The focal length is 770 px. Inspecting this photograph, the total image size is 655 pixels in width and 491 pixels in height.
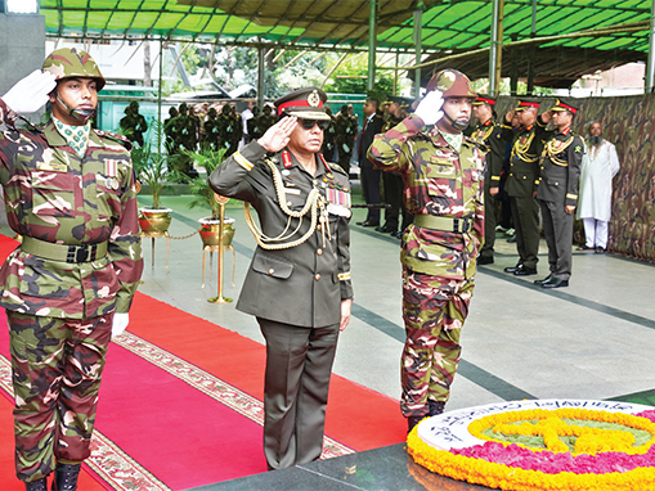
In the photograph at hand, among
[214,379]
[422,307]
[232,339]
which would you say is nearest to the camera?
[422,307]

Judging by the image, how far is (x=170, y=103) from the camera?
1566 centimetres

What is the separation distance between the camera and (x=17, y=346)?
98.4 inches

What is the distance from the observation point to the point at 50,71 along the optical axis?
2466mm

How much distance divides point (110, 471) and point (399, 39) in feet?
48.2

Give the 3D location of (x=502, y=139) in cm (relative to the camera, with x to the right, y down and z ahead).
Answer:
(187, -114, 833)

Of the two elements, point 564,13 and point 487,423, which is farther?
point 564,13

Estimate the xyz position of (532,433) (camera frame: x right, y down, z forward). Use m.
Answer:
(0.69, 0.63, 2.61)

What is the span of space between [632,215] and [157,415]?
686 centimetres

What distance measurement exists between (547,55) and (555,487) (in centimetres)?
1501

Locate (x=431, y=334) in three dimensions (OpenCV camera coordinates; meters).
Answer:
(0.46, 0.40, 3.44)

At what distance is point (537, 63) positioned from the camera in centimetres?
1704

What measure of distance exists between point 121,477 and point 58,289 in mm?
864

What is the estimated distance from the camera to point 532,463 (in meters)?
2.31

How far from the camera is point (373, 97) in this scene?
485 inches

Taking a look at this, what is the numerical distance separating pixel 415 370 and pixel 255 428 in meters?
0.76

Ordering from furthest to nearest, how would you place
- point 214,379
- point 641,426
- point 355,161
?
point 355,161, point 214,379, point 641,426

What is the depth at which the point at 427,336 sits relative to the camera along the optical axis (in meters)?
3.43

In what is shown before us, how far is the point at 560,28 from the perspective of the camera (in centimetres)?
1710

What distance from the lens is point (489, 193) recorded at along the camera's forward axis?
810 cm

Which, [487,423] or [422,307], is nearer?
[487,423]

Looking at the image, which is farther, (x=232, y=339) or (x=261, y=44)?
(x=261, y=44)

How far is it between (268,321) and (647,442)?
1.34 m
